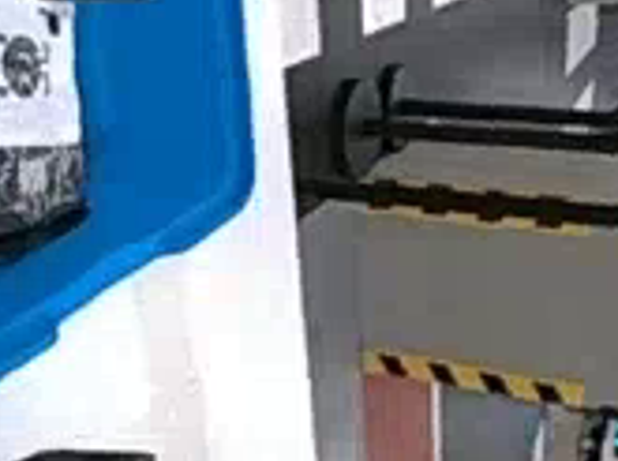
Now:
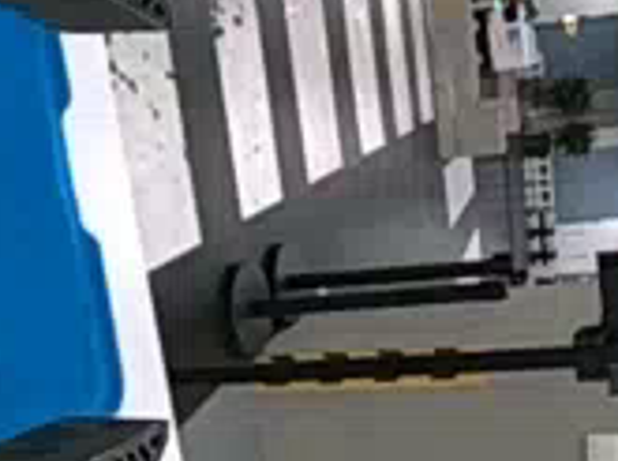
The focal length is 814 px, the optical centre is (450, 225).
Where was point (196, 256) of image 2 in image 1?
[313, 66]
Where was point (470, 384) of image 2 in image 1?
[577, 235]
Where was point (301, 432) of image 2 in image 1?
[397, 258]
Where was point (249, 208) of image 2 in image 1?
[371, 23]
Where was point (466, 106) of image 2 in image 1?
out of view
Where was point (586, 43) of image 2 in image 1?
out of view
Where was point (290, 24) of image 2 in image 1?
out of view
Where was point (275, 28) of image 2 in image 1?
out of view
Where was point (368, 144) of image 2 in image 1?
out of view
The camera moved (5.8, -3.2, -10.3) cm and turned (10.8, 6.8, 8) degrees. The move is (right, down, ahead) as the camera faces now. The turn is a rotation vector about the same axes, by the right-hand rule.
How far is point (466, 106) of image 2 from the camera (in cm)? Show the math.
In image 1: out of view, so can't triangulate
Depth by eye ~ 741.5 cm
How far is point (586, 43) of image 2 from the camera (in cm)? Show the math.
In image 1: out of view, so can't triangulate
Depth by eye ~ 1107.9 cm
